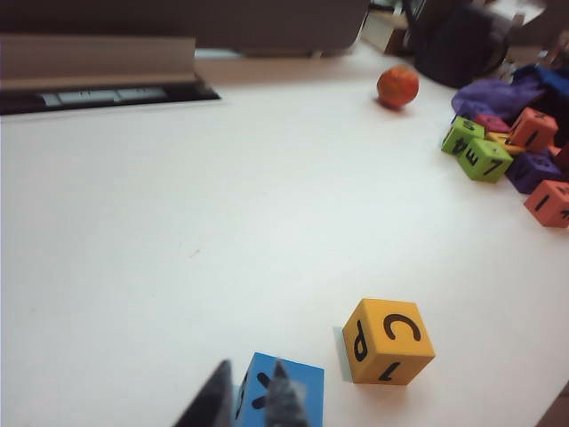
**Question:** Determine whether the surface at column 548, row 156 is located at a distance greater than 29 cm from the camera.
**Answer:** yes

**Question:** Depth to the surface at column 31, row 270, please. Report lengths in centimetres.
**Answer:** 33.1 cm

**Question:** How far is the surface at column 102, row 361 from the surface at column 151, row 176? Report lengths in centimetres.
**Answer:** 22.3 cm

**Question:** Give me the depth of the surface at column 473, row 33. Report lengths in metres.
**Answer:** 0.940 m

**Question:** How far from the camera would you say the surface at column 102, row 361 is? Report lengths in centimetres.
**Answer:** 29.3 cm

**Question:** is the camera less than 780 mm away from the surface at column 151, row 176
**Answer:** yes

